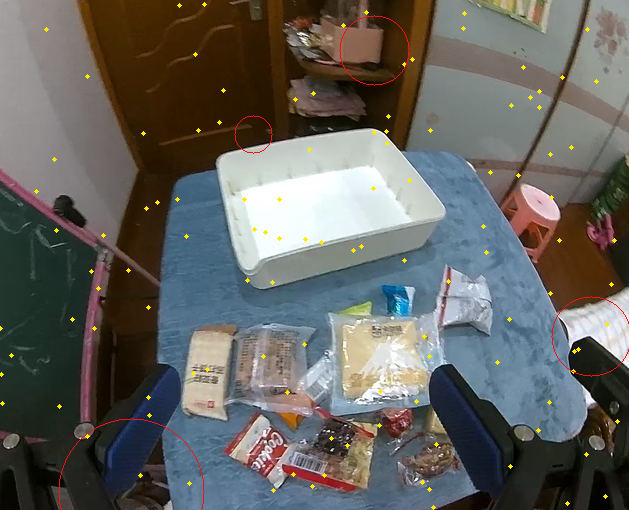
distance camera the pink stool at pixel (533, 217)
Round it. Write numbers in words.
forty-eight inches
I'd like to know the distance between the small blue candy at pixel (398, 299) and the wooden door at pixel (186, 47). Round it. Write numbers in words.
fifty-eight inches
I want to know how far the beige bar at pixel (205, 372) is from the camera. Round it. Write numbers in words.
fourteen inches
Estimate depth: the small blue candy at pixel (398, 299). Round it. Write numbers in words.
seventeen inches
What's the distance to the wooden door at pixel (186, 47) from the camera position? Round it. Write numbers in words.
forty-four inches
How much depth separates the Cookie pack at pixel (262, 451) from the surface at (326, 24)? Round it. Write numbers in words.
twenty-four inches
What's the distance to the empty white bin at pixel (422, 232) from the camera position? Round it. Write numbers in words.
nineteen inches
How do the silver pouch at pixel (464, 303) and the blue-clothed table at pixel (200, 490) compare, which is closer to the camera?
the blue-clothed table
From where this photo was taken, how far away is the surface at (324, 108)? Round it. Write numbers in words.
forty-eight inches
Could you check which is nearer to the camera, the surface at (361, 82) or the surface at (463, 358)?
the surface at (463, 358)
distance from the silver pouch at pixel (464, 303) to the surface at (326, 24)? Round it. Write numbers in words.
forty-four inches
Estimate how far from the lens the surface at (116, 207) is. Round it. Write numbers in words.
fifty inches
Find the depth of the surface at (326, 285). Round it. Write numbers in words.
eighteen inches
